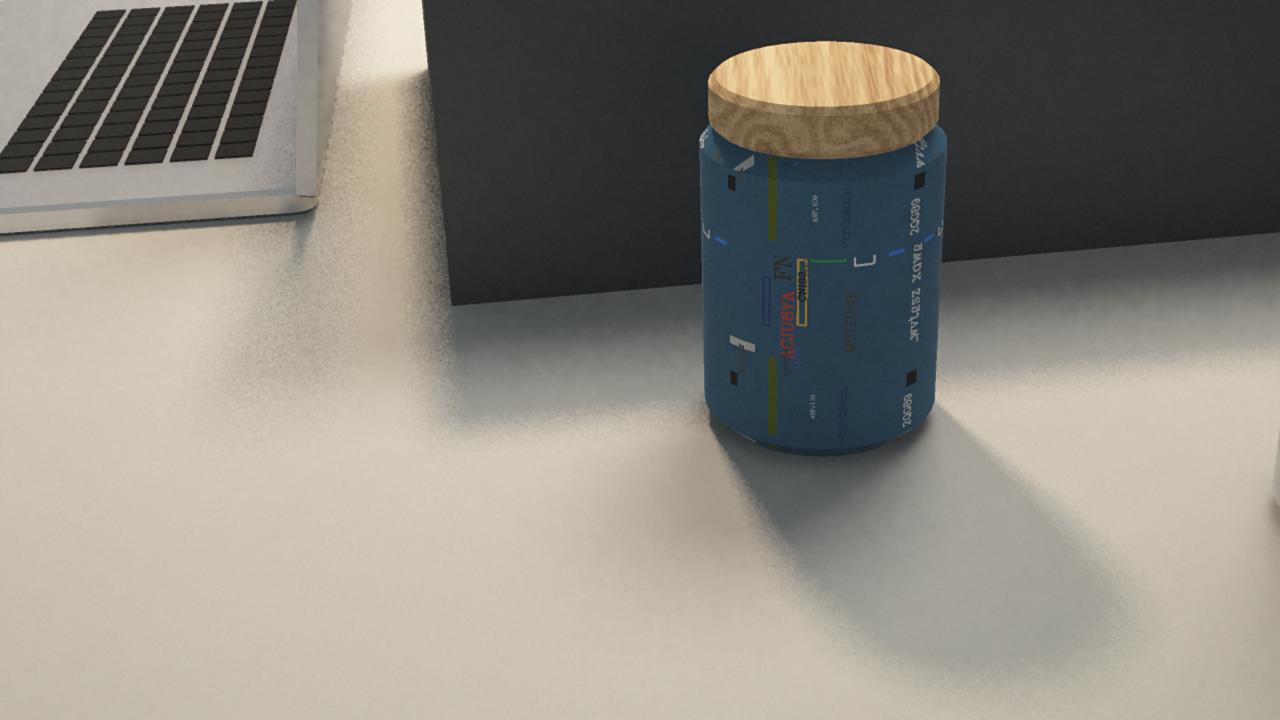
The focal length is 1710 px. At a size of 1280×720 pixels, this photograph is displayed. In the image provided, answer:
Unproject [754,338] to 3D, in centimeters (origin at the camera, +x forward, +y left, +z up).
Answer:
(49.7, -3.3, 0.6)

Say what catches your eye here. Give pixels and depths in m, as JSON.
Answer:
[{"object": "laptop", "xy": [164, 110], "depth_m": 0.794}]

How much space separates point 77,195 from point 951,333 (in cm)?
36.1

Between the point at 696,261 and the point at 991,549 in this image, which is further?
the point at 696,261

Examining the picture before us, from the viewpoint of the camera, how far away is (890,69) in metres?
0.49

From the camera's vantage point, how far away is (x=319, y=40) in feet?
2.24

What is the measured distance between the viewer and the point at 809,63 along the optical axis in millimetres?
499

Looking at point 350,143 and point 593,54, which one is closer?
point 593,54

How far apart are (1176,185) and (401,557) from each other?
1.102ft

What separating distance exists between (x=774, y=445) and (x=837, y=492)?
2.7 cm

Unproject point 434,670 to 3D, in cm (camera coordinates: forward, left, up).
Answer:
(42.5, 5.1, -7.7)

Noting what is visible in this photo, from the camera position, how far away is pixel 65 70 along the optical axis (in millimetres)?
858

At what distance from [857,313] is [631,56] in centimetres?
15.1

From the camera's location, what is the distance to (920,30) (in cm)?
59.8

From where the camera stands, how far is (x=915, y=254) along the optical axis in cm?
48.7

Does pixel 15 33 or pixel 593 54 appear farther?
pixel 15 33

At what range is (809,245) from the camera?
18.76 inches

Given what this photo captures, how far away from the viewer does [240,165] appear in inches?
28.58
